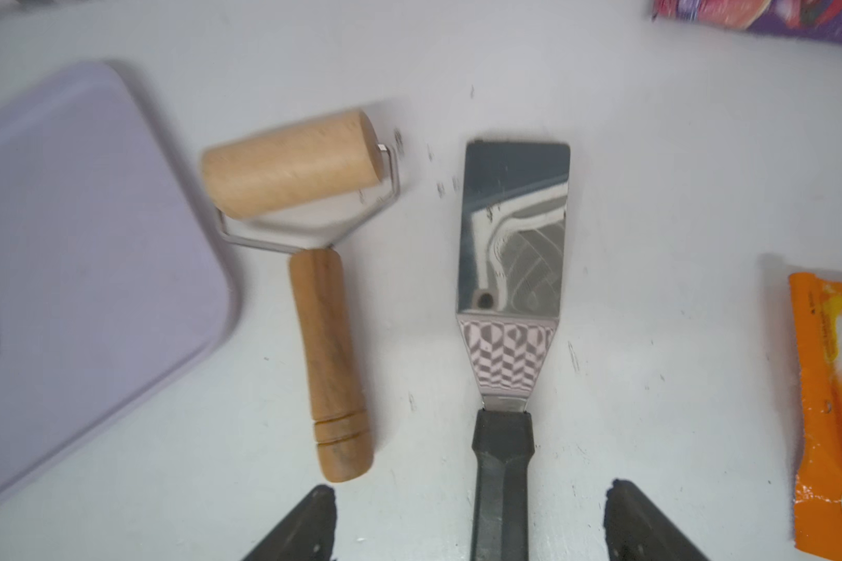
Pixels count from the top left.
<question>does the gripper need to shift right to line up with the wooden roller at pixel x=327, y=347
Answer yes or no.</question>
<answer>no</answer>
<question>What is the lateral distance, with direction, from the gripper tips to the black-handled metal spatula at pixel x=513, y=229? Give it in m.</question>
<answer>0.037 m to the right, approximately.</answer>
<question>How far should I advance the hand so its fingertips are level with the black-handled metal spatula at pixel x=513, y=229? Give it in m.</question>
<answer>0.130 m or so.</answer>
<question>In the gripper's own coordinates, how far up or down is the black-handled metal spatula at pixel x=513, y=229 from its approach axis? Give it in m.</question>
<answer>Moving 0.029 m up aligns it.</answer>
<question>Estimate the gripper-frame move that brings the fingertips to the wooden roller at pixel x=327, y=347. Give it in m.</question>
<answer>Go 0.065 m to the left, 0.021 m down and 0.093 m forward.</answer>
